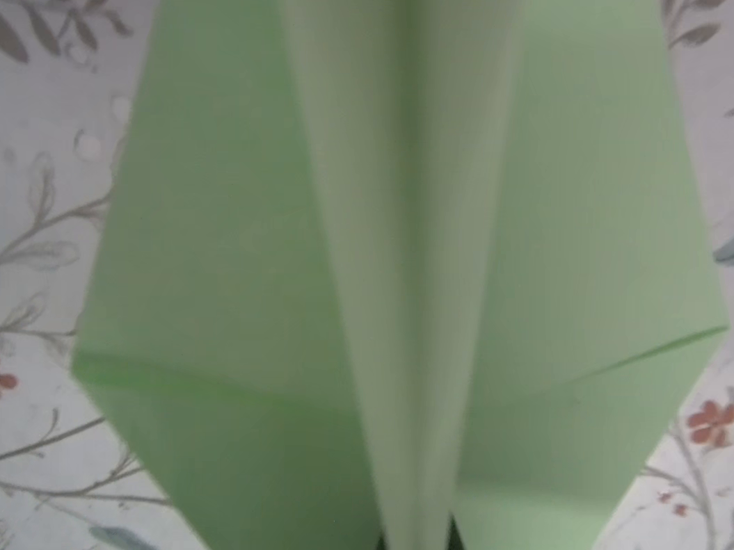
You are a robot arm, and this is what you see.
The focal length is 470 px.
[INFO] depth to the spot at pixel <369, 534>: 9.5 centimetres
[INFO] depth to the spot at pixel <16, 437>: 13.8 centimetres
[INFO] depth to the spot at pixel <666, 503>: 11.8 centimetres
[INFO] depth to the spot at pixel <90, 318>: 10.5 centimetres
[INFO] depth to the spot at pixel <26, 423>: 13.6 centimetres
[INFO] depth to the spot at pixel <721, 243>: 9.9 centimetres
